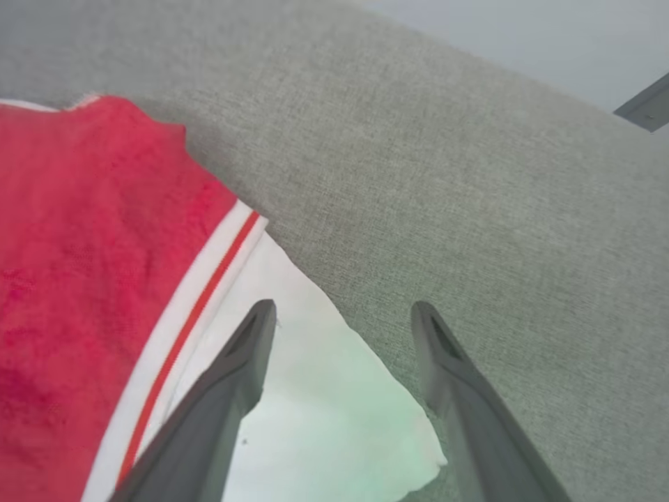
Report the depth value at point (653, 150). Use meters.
I'd estimate 0.211m.
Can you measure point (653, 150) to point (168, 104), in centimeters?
Approximately 28.8cm.
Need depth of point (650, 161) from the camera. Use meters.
Maybe 0.209m.
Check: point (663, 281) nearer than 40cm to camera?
yes
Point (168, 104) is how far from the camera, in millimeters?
It's 175mm away.
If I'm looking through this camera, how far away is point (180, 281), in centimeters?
It's roughly 15.1cm from the lens.
